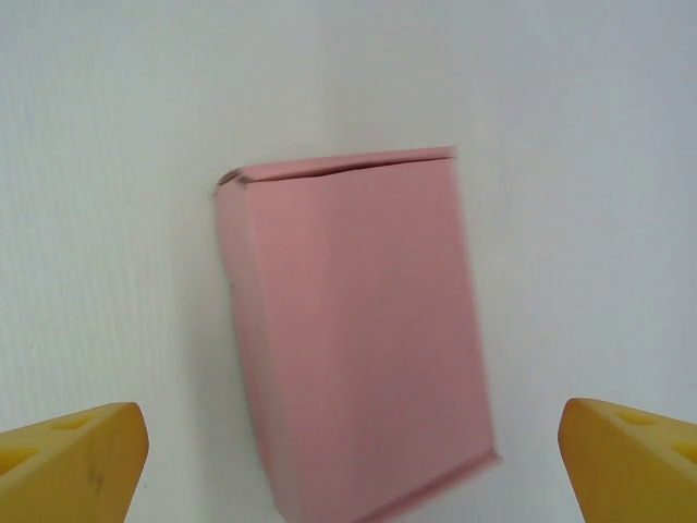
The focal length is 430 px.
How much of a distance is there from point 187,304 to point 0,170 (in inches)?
3.22

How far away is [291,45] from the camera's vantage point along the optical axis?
206 mm

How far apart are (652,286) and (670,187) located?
9.1 cm

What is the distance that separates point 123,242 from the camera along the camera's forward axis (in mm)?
170

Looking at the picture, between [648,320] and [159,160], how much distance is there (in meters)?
0.379

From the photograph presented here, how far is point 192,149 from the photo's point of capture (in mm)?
183

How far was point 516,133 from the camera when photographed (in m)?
0.279

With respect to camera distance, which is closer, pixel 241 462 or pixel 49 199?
pixel 49 199

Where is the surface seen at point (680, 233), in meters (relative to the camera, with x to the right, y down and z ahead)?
(0.294, -0.024, 0.376)

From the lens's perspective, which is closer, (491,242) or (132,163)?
(132,163)

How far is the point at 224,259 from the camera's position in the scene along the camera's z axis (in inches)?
7.32

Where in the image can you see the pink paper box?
(354, 339)

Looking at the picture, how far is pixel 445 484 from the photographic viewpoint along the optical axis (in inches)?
7.03

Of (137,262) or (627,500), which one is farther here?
(137,262)

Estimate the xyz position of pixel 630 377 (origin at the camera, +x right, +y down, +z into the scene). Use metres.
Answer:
(0.222, 0.093, 0.334)

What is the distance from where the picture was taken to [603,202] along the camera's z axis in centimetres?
32.3

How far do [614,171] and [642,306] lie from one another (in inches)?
4.43

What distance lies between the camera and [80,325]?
0.162 meters
